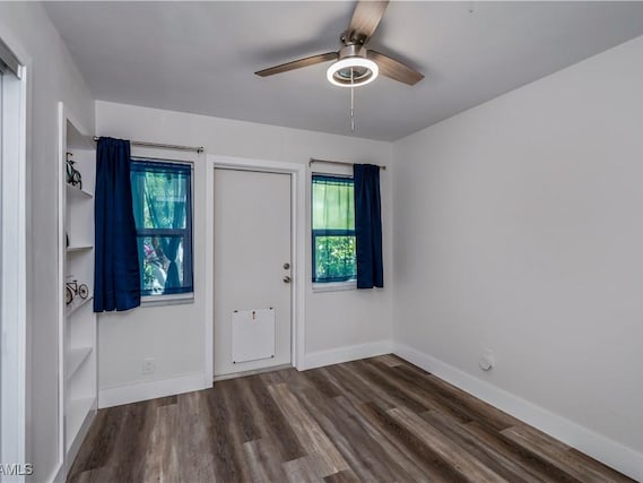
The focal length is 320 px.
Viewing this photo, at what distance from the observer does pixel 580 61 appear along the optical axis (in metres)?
2.03

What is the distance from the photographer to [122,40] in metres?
1.78

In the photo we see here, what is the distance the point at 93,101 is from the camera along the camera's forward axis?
2474mm

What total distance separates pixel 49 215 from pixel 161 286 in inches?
49.2

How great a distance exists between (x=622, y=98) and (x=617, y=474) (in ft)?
7.09

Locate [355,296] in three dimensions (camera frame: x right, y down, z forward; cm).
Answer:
(38, 62, 357)

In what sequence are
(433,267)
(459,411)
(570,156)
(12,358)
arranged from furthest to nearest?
(433,267) > (459,411) > (570,156) > (12,358)

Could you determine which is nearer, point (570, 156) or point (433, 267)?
point (570, 156)

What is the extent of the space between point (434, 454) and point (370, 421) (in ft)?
1.63

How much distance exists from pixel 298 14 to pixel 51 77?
132 centimetres

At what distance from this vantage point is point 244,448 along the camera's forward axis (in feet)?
6.72

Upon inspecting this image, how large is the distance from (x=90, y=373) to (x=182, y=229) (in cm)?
131

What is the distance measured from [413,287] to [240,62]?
265 centimetres

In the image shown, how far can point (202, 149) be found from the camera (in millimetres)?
2816

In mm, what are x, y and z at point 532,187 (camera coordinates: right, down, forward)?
(1528, -393, 2327)

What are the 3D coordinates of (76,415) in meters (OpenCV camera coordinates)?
(-1.68, 1.19, 2.15)

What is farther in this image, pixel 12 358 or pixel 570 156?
pixel 570 156

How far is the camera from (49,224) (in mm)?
1602

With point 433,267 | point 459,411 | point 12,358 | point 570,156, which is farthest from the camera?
point 433,267

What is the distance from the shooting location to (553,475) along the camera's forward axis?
1.84 metres

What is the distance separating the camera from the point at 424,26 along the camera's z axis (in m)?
1.68

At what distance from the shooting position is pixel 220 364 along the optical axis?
3.06 meters

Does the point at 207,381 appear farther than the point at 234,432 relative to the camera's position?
Yes
